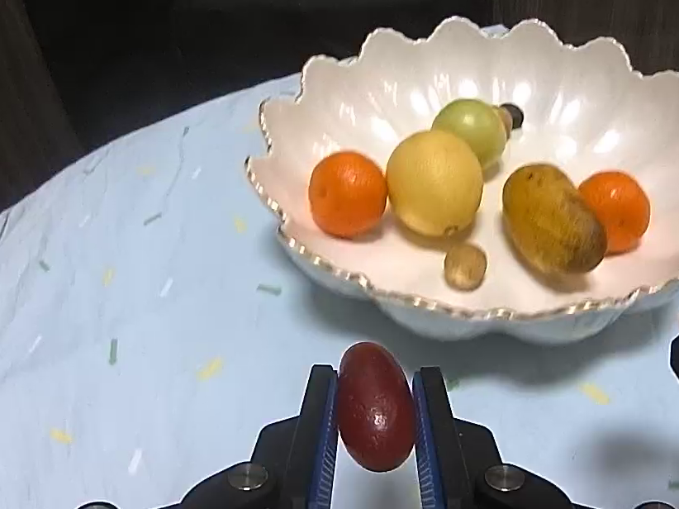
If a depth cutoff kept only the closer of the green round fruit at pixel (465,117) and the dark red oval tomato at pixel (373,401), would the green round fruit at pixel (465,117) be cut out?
Yes
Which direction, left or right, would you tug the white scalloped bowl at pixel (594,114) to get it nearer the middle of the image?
Left
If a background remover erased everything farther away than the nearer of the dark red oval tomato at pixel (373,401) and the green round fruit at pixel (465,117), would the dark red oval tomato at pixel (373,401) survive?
Yes
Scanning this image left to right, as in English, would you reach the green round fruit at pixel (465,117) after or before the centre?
After
